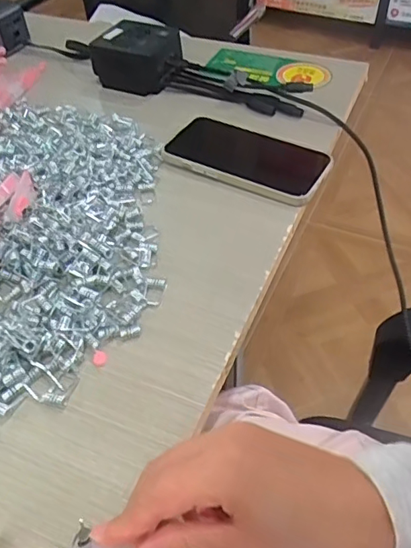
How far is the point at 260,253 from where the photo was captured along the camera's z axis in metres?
0.40

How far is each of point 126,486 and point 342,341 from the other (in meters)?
1.00

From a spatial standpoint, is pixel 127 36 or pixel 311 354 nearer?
pixel 127 36

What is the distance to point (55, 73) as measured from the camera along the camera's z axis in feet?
2.01

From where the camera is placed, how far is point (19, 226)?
397mm

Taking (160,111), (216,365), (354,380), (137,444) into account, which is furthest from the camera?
(354,380)

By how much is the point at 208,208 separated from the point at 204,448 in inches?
9.47

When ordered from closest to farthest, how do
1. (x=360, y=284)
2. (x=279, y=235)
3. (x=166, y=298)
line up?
(x=166, y=298) → (x=279, y=235) → (x=360, y=284)

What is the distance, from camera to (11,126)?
0.53 m

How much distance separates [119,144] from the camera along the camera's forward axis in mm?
495

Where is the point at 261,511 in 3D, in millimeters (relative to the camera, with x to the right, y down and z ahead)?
(24, 101, 225)

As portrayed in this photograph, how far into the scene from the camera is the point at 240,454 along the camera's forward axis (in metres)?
0.23

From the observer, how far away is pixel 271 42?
7.440ft

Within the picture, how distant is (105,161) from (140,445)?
265 mm

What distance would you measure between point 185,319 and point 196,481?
14.8 centimetres

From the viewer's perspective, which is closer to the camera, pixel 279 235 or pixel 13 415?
pixel 13 415

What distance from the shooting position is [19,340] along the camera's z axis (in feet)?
1.10

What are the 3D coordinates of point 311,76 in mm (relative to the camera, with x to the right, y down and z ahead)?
(120, -223, 581)

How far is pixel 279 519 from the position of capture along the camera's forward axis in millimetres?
225

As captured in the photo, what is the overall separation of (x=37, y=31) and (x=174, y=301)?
0.51m

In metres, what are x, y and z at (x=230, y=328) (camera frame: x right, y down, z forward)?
(0.017, 0.037, 0.354)

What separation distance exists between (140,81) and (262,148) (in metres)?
0.17

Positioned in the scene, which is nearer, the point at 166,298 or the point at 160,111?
the point at 166,298
